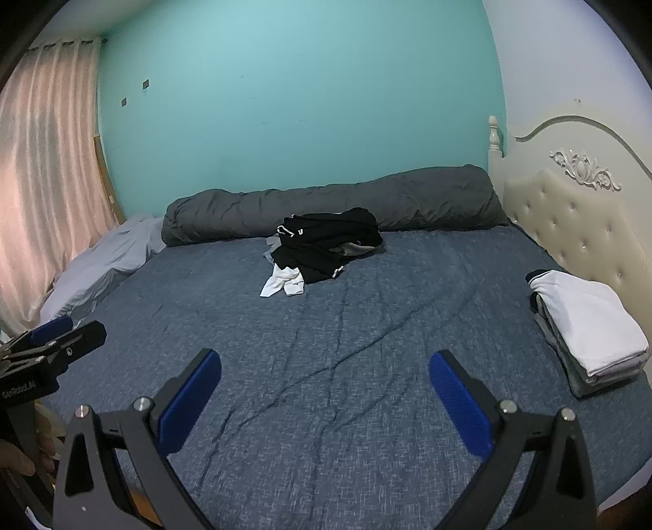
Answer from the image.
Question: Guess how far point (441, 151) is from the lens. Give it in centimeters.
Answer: 114.2 cm

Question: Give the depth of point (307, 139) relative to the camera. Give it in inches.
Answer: 48.1 in

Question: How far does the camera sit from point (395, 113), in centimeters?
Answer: 108.1 cm

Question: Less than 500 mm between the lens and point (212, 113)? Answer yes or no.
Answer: no

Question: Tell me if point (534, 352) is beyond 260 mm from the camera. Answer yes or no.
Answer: yes

